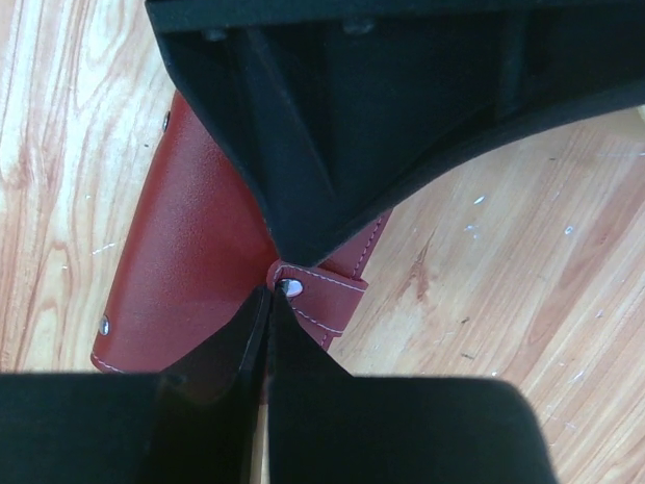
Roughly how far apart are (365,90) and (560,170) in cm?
11.4

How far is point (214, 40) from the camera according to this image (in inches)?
3.39

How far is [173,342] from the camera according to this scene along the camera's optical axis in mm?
154

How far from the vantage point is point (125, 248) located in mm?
147

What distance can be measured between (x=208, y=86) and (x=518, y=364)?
177mm

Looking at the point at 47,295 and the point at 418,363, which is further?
the point at 418,363

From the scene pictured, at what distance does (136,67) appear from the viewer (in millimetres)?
130

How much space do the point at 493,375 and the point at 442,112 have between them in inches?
6.14

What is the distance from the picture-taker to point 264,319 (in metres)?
0.112

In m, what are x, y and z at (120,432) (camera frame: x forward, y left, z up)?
(0.030, 0.014, -0.013)

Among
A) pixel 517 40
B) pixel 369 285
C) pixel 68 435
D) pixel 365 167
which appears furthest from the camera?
pixel 369 285

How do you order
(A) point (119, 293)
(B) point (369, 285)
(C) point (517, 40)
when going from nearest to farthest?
(C) point (517, 40), (A) point (119, 293), (B) point (369, 285)

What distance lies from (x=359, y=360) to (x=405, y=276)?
0.136ft

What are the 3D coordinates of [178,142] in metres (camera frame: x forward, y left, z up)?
(0.129, 0.043, 0.029)

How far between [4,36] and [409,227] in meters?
0.142

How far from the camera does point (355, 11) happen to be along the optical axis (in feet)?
0.201

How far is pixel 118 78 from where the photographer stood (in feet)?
0.429

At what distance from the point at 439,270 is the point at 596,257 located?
6.4 cm

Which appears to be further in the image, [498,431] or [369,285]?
[369,285]

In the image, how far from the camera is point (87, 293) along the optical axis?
0.156 metres

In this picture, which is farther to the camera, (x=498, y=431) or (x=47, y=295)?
(x=47, y=295)

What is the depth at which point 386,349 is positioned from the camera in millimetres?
187

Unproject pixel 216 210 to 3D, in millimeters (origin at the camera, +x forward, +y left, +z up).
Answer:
(137, 33, 10)
